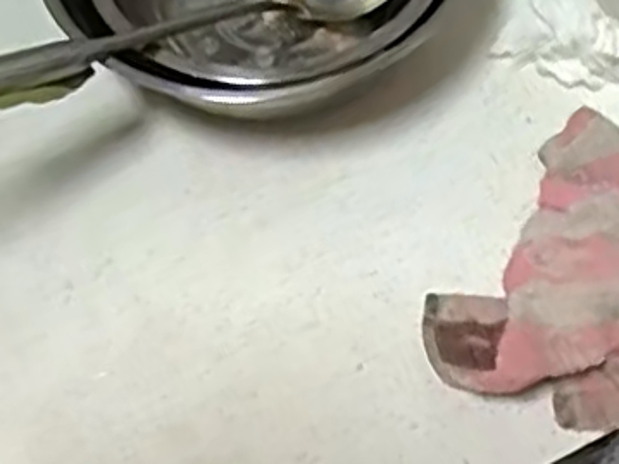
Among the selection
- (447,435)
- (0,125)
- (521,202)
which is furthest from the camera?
(0,125)

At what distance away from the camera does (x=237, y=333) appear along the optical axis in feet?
1.72

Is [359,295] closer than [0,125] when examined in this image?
Yes

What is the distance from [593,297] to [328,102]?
7.67 inches

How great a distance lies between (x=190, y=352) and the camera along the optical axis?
0.52 metres

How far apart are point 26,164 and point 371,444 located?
26.3 centimetres

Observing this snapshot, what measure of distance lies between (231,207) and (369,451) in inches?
6.26

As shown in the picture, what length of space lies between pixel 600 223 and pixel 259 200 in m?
0.19

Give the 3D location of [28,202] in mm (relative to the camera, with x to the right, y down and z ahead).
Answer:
(-159, -17, 567)

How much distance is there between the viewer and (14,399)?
516 millimetres

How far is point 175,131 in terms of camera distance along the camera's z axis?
1.911 feet

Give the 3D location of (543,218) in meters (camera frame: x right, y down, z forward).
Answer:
(0.127, -0.008, 0.521)

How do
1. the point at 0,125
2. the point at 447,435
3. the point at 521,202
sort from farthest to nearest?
the point at 0,125 → the point at 521,202 → the point at 447,435

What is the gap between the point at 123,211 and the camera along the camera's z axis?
558 mm

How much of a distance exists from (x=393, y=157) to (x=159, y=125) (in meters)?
0.14

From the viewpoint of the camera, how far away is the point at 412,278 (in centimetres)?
52.4

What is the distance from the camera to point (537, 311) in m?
0.48

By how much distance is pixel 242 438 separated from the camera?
1.614 feet

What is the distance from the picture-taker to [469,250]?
0.53 metres

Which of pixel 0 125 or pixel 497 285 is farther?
pixel 0 125

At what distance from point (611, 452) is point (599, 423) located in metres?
0.01

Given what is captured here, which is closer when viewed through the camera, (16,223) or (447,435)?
(447,435)

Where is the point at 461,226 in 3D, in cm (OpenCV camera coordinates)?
(8.5, -0.3, 53.9)
